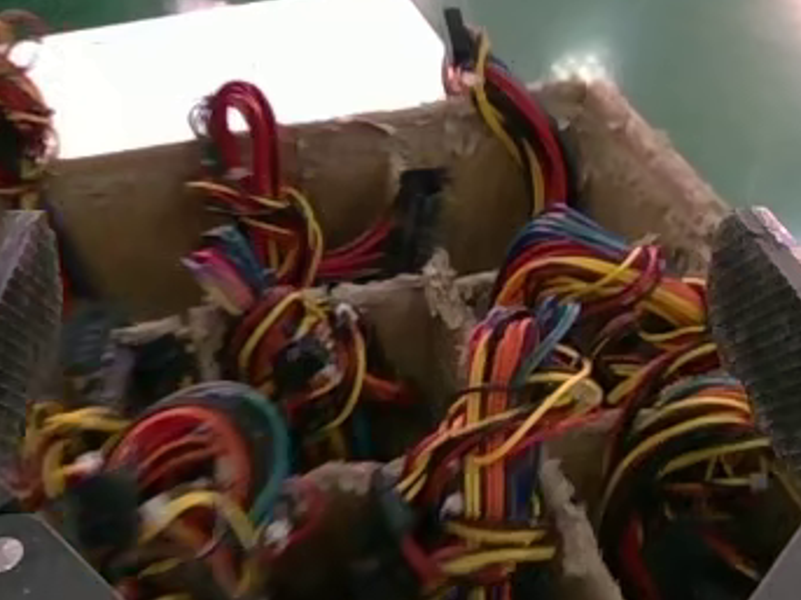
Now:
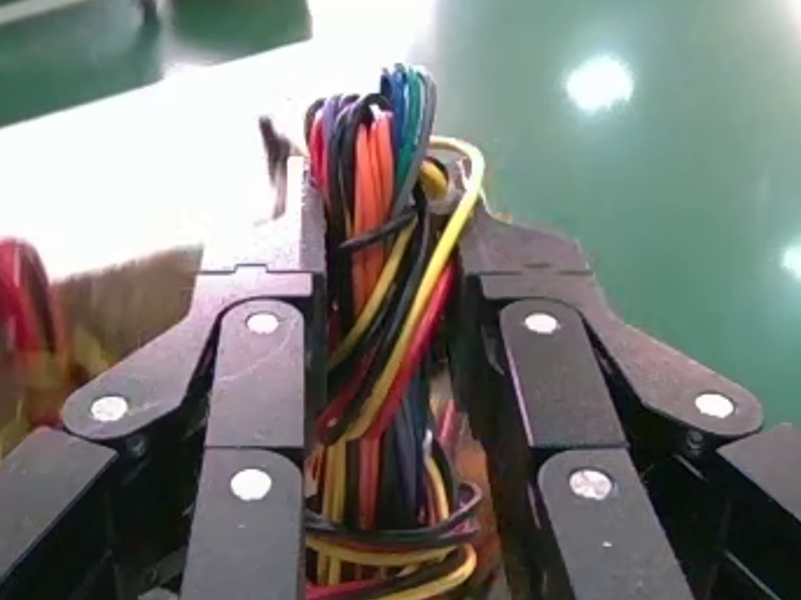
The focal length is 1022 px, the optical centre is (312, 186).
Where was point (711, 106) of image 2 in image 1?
[707, 95]
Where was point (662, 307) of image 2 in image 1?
hidden
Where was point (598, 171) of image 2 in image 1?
hidden
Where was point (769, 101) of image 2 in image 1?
[763, 97]
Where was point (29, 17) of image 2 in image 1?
out of view
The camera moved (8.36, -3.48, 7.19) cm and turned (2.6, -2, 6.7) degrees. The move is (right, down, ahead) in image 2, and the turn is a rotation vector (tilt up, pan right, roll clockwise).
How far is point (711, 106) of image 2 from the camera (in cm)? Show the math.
In image 1: (707, 95)
Lens distortion: small
Corrected for the turn = (707, 95) rotated by (-2.6, 2, -6.7) degrees = (736, 93)
Disparity in x = 736 - 711 = 25 px
Pixels from centre = 736 - 312 = 424 px
Depth = (focal length · move right - pixels from centre · move ahead) / disparity = (1022 · 8.36 - 424 · 7.19) / 25 = (8543.92 - 3048.56) / 25 = 5495.36 / 25 = 219.8 cm
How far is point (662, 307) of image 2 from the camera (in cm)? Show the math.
In image 1: hidden, so can't triangulate
Depth by eye ≈ 171.2 cm
